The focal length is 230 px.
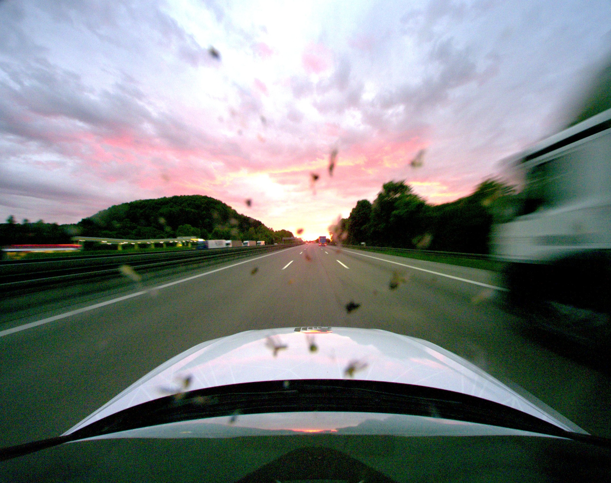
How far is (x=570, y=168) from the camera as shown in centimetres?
301

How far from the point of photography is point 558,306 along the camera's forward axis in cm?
314

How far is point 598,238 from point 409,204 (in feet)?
109

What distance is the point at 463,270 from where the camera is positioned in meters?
11.7

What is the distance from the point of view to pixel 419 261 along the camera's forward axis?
682 inches

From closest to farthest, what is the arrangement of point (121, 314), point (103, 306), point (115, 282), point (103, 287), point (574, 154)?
point (574, 154) < point (121, 314) < point (103, 306) < point (103, 287) < point (115, 282)

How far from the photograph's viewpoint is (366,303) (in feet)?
19.0

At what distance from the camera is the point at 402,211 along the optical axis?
3305 centimetres

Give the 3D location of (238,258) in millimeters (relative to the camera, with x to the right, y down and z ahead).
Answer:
(-7207, 1801, 23225)

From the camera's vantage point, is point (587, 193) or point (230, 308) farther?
point (230, 308)

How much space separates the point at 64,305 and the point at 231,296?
4096mm

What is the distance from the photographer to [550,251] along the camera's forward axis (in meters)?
3.33

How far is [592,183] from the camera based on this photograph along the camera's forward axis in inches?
106

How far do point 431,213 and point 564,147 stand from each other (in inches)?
1051

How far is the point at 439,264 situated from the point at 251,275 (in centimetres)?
1198

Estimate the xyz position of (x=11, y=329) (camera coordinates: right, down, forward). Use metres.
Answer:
(-5.48, 1.62, 4.20)

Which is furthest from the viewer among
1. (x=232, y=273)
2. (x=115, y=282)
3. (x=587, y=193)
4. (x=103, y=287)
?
(x=232, y=273)

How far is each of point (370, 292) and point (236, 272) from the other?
7711mm

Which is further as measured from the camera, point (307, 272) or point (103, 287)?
point (307, 272)

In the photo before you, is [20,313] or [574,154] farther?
[20,313]

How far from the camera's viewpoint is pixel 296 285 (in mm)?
8317

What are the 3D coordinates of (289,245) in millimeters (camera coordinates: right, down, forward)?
(-6105, 1619, 67821)

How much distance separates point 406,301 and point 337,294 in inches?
76.7
